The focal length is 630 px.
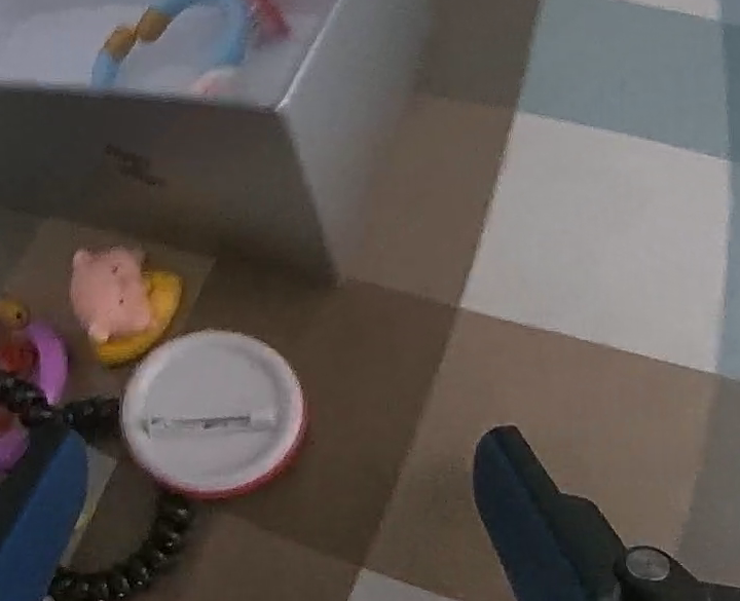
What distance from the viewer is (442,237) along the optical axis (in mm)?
156

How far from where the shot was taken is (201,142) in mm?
113

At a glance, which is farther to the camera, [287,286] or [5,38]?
[5,38]

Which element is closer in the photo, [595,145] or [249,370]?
[249,370]

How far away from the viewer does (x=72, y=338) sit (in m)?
0.157

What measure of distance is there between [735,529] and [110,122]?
0.518 feet

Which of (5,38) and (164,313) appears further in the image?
(5,38)

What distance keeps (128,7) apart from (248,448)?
17.9 cm

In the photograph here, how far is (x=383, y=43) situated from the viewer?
139 mm

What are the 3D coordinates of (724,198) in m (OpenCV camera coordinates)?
(0.096, -0.025, 0.150)

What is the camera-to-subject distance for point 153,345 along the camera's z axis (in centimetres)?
15.2

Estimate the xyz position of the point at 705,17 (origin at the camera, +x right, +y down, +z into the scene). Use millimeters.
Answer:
(117, -92, 178)

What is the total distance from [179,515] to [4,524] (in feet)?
0.182

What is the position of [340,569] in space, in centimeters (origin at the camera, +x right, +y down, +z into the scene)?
(-0.5, 5.7, 12.5)

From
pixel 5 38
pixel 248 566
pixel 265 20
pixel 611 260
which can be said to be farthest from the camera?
pixel 5 38

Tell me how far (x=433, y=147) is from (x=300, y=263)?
0.052 meters

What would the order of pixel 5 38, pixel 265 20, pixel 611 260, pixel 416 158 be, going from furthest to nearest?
1. pixel 5 38
2. pixel 265 20
3. pixel 416 158
4. pixel 611 260

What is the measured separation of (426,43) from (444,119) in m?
0.027

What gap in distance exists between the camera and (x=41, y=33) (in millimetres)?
217

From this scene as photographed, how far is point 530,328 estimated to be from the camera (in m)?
0.143

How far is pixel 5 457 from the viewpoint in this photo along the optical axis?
0.417 feet

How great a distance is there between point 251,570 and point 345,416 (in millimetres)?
40

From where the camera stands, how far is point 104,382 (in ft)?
0.494
